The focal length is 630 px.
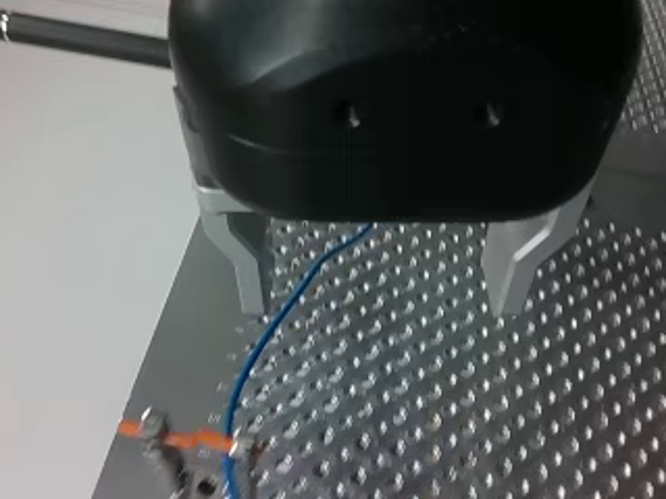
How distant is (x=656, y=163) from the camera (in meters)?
0.542

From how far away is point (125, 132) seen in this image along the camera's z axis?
525 millimetres

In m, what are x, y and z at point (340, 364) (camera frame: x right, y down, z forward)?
(0.004, 0.070, 0.380)

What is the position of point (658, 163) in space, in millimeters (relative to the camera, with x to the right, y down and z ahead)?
(277, -73, 542)

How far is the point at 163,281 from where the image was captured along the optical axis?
0.421 metres

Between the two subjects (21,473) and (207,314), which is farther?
(207,314)

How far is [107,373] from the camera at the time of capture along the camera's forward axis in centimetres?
37.2

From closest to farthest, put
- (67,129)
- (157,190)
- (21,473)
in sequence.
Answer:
(21,473)
(157,190)
(67,129)

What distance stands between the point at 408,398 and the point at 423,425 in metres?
0.018

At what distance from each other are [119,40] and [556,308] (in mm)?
474

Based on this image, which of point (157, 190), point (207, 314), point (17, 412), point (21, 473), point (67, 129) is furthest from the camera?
point (67, 129)

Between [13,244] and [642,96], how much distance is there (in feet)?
1.827

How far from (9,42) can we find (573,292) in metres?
0.548

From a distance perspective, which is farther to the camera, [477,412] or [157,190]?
[157,190]

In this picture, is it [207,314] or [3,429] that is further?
[207,314]

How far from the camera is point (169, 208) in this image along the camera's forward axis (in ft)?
1.536

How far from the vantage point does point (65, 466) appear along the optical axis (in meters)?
0.334

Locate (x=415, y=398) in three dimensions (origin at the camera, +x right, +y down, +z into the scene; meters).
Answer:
(0.049, 0.088, 0.371)

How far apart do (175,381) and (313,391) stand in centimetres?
7.9

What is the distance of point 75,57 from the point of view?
599mm

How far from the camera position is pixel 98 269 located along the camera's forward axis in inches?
16.69

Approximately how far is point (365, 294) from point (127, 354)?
15.3 cm

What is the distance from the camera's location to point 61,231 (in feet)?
1.459
